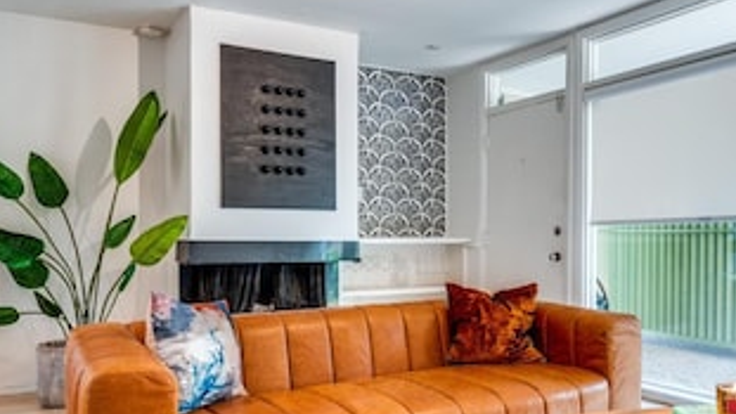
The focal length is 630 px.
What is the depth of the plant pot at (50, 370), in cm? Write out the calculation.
Edges: (50, 340), (50, 409)
Physical span ≈ 40.2 cm
Span in pixels = 409 - 340 = 69 px
Distance = focal length × physical span / span in pixels = 630 × 40.2 / 69 = 367.0 cm
